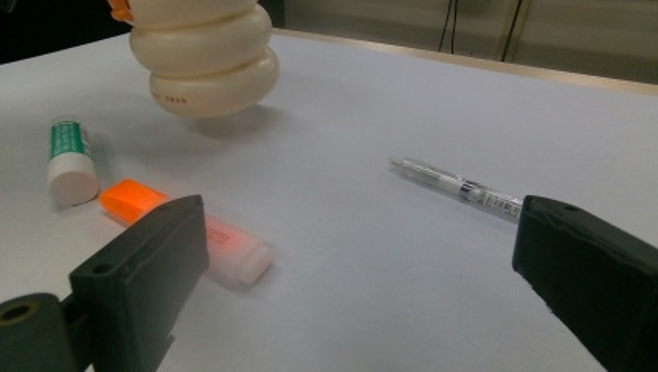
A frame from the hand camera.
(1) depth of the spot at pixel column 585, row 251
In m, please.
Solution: 0.068 m
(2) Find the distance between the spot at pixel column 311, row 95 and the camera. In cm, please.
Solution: 34.0 cm
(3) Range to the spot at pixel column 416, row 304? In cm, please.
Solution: 15.6 cm
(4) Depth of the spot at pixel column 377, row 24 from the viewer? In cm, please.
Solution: 155.0 cm
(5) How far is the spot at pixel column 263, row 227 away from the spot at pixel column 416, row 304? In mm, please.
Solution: 95 mm
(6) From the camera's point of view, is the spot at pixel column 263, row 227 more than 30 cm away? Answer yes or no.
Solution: no
